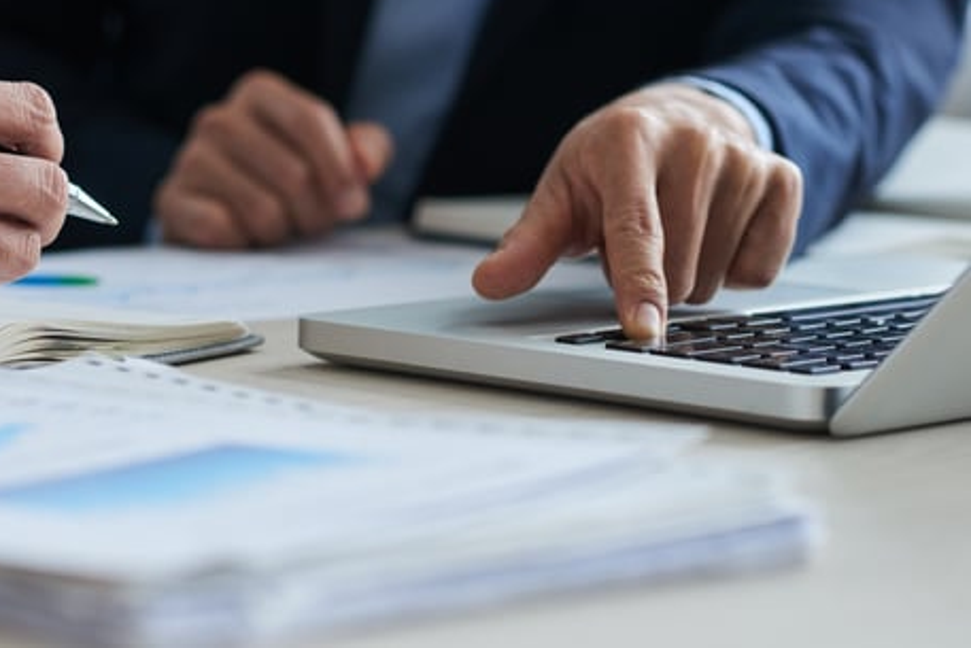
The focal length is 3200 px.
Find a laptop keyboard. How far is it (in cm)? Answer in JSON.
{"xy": [782, 338], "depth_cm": 93.9}
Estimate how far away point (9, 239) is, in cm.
95.0
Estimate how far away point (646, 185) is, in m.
0.981
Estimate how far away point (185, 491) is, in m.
0.696
